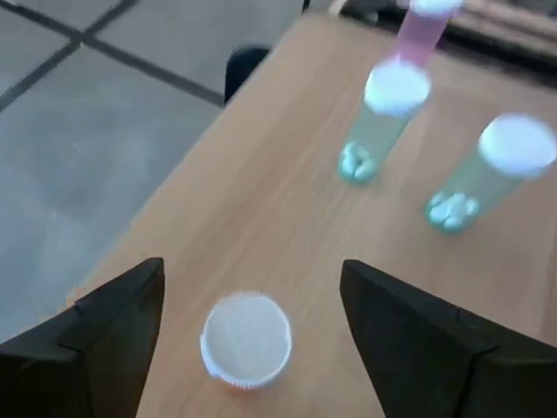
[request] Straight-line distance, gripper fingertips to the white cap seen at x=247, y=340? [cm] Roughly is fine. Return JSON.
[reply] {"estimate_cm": 2}
